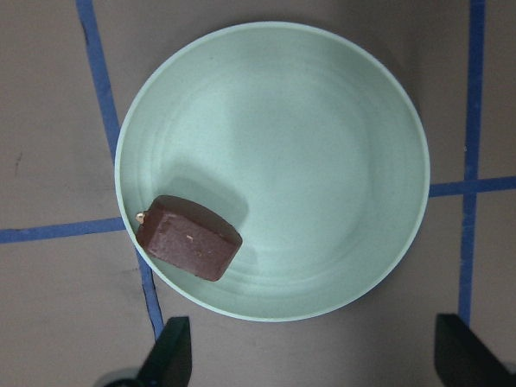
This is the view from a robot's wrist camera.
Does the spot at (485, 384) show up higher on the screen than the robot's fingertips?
No.

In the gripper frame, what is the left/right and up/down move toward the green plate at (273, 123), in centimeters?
Left 1.6 cm / up 8.4 cm.

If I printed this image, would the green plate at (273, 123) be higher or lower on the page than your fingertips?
Higher.

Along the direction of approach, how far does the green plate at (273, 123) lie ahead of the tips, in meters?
Approximately 0.114 m.

